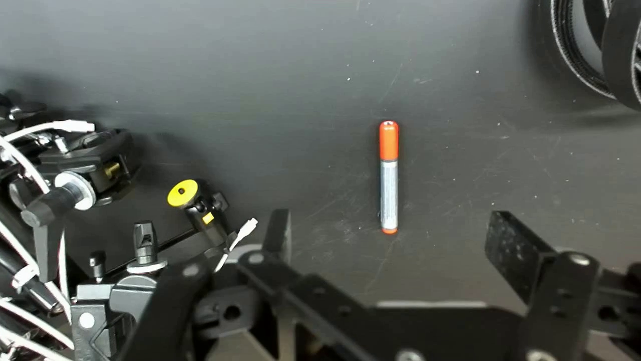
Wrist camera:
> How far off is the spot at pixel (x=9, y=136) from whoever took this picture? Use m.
approx. 0.330 m
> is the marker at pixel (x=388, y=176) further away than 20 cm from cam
yes
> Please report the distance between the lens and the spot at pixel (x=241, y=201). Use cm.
approx. 42.8 cm
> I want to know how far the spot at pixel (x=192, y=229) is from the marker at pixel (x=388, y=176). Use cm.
approx. 24.5 cm
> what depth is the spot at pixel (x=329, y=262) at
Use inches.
approx. 18.4 in
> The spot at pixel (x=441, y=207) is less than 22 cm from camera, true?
no
